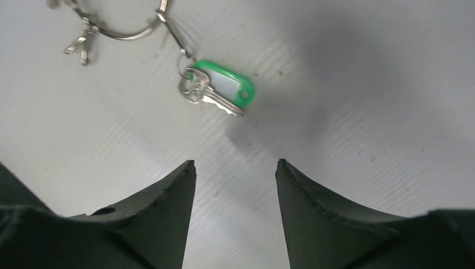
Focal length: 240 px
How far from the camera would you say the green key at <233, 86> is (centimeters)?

17.1 centimeters

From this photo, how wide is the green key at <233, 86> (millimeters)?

19 millimeters

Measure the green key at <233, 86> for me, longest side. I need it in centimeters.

4.8 centimeters

